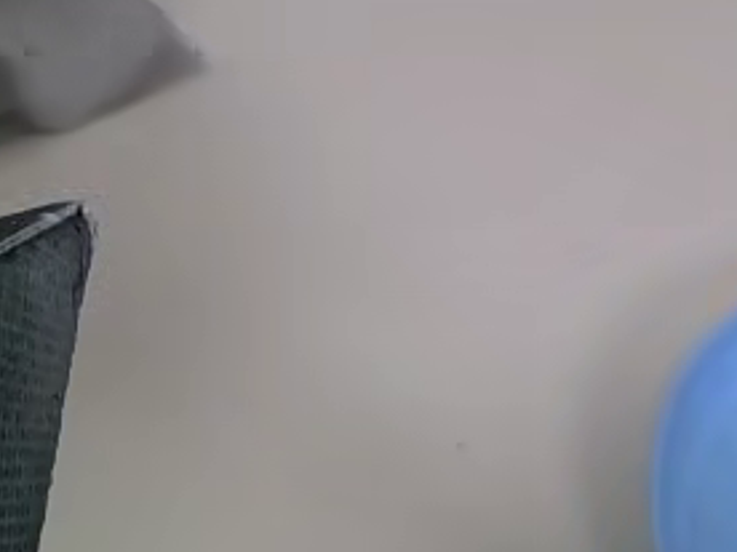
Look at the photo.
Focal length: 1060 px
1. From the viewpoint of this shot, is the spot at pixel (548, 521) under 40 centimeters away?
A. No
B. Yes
B
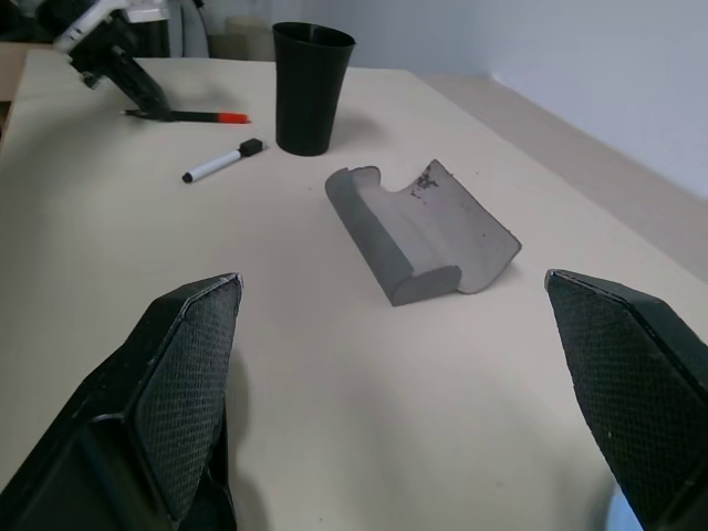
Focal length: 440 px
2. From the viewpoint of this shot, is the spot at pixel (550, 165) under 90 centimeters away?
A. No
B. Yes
B
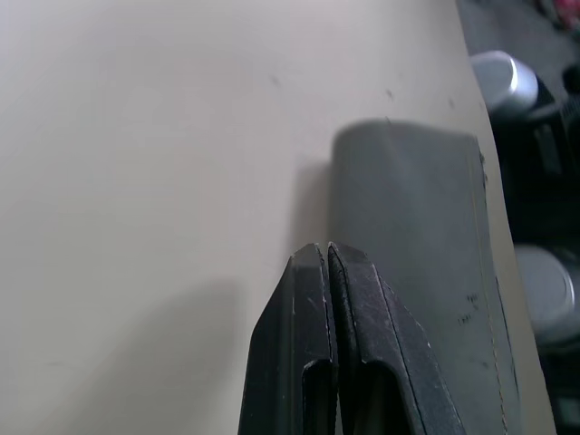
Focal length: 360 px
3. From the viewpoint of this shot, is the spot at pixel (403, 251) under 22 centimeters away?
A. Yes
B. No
A
